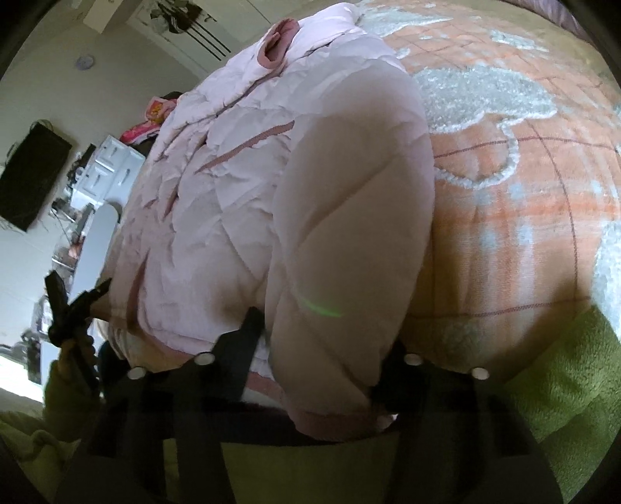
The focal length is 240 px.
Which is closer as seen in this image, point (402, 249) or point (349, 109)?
point (402, 249)

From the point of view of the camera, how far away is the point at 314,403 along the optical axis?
7.5 centimetres

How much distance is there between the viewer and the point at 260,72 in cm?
23.4

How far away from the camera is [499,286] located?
0.243 ft

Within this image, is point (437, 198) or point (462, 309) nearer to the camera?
point (462, 309)

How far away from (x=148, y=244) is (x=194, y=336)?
183 mm

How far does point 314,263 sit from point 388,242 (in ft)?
0.092

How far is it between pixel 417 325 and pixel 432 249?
3.5 cm

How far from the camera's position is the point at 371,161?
9.2cm

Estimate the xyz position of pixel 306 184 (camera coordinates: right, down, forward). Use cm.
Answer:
(-0.1, -3.1, 10.3)

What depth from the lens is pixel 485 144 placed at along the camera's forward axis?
0.292 feet

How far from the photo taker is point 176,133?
0.366m

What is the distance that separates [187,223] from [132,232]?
204mm

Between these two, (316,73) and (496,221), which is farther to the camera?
(316,73)

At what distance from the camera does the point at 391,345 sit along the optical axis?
0.262ft

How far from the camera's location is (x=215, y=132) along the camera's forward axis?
10.53 inches

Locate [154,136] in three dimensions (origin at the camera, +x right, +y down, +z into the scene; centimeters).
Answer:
(-124.7, -95.3, 144.3)
